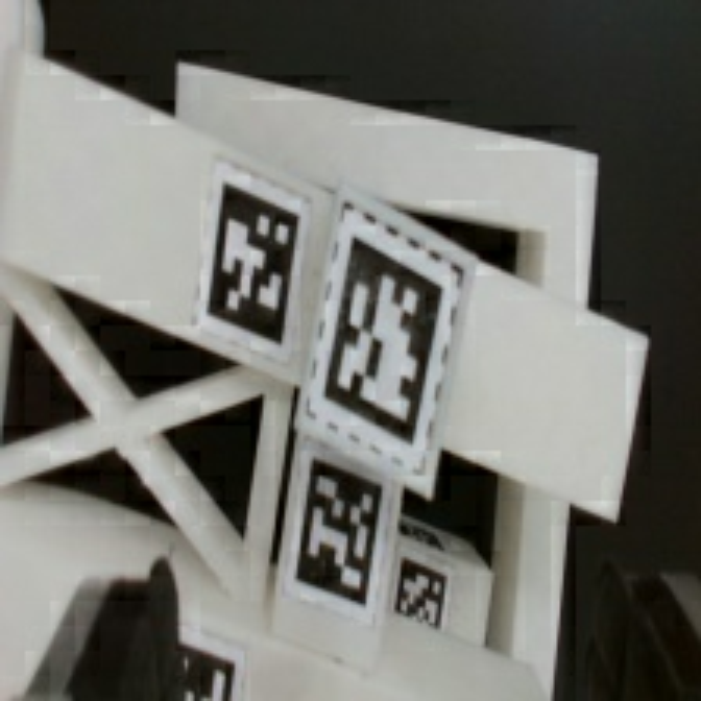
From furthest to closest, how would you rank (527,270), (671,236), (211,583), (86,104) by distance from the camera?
(671,236) → (527,270) → (211,583) → (86,104)

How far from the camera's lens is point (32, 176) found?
0.126m

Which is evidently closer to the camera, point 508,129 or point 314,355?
point 314,355

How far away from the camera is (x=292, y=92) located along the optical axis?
19.4 cm

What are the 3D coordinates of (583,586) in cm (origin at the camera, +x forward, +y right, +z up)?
(24.5, 11.3, -6.7)

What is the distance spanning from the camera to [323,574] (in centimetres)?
13.9

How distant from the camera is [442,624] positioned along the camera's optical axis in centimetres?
21.6

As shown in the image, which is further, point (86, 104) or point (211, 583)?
point (211, 583)

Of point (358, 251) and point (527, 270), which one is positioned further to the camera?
point (527, 270)

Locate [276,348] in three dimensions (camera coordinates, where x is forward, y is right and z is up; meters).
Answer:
(0.133, -0.021, -0.001)

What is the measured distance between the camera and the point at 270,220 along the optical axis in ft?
0.423

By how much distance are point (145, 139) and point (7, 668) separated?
0.302 ft

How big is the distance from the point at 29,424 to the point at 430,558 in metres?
0.182

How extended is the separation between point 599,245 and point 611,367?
0.110 metres

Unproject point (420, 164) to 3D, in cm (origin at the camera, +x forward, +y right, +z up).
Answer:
(19.8, 2.6, 4.1)

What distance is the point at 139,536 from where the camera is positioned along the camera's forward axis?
154 millimetres

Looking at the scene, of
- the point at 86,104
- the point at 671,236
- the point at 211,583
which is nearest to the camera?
the point at 86,104

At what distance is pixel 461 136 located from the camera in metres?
0.198

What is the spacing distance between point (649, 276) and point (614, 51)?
0.062 metres

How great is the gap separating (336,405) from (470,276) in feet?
0.106

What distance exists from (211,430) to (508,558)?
0.458 ft

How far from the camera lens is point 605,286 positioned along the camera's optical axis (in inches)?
9.29

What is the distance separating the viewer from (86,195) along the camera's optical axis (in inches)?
5.00
